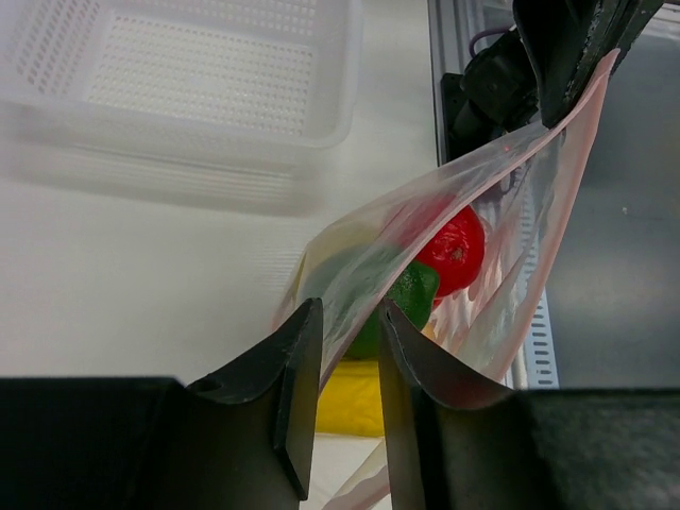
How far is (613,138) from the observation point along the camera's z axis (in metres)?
0.620

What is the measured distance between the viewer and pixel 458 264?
0.906 feet

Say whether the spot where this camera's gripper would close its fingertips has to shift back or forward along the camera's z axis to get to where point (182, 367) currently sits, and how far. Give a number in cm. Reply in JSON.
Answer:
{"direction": "forward", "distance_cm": 26.7}

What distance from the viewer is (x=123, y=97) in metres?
0.497

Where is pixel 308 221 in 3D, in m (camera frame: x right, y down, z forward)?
(-0.043, -0.040, 0.491)

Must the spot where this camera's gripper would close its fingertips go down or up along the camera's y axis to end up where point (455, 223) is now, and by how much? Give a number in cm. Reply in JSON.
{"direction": "up", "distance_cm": 4.1}

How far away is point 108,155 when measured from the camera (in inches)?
18.51

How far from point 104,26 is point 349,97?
1.134 feet

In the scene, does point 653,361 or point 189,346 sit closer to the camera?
point 189,346

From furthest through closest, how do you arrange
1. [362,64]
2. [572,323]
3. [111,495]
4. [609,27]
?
[362,64], [572,323], [609,27], [111,495]

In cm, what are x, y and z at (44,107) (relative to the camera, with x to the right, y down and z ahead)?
(-27.0, -13.3, 36.8)

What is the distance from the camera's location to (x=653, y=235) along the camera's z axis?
0.575 m

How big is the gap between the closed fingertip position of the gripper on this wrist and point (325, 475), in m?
0.328

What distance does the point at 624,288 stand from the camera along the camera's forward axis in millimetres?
540

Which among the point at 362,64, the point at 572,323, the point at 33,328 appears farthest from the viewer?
the point at 362,64

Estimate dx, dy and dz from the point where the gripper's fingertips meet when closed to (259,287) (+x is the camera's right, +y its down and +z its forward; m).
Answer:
(-0.095, 0.016, 0.306)

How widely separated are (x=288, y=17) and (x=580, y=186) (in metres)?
0.462

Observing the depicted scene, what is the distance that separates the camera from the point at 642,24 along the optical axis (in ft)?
0.495

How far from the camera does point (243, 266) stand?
0.460 metres

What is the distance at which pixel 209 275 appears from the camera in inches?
17.69

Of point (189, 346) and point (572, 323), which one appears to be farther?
point (572, 323)

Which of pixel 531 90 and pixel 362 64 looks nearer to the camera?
pixel 531 90

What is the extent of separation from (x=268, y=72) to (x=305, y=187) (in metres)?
0.173

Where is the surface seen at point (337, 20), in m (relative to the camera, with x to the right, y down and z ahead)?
(-0.010, -0.290, 0.508)

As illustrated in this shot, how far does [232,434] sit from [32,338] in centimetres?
46.1

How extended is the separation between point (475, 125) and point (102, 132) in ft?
1.418

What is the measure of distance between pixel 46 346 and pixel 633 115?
841 millimetres
